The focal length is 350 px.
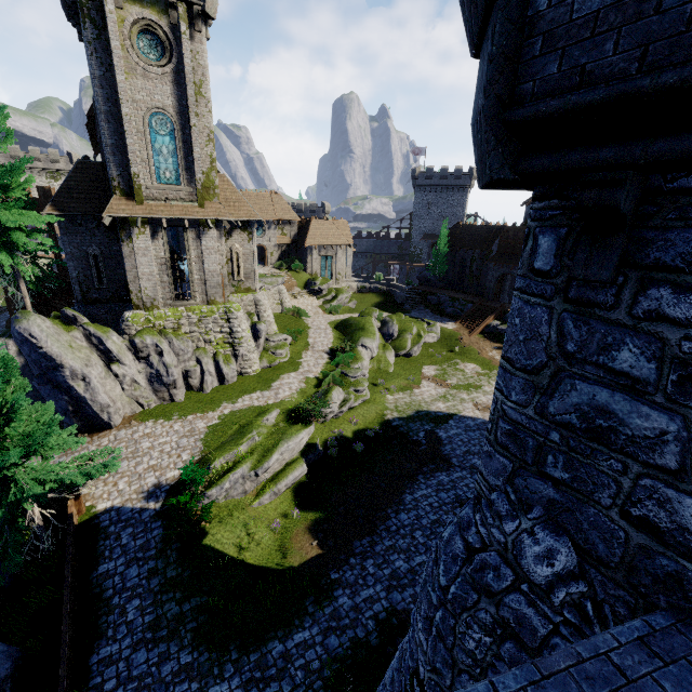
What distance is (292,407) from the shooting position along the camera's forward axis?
2233cm

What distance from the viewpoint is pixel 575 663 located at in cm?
257

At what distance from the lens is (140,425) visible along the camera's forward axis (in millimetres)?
19625

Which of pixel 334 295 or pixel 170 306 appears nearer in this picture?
pixel 170 306

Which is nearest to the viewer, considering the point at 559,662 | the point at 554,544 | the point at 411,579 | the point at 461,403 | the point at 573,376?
the point at 559,662

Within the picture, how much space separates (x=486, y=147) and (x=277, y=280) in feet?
114

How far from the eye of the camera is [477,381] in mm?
30844

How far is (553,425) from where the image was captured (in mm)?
3617

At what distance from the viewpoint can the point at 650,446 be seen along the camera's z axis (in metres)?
2.93

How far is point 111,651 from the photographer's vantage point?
1123 centimetres

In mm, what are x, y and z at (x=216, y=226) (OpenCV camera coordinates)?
(-8519, -7877, 22812)

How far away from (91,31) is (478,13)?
2353 cm

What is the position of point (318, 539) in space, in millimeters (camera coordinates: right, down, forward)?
(-1240, 8677, 15555)

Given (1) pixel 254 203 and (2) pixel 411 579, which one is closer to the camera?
(2) pixel 411 579

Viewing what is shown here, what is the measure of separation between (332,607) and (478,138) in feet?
49.8

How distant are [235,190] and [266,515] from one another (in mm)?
22586

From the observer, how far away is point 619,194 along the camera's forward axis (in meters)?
2.56

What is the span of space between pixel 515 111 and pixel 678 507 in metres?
3.55

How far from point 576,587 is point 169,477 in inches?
670

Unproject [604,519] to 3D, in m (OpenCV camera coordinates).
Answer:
(2.49, 1.67, 3.33)

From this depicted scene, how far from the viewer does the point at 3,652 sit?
10.9 metres

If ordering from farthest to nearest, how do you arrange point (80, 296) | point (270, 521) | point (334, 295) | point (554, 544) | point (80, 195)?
point (334, 295)
point (80, 296)
point (80, 195)
point (270, 521)
point (554, 544)

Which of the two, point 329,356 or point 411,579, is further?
point 329,356
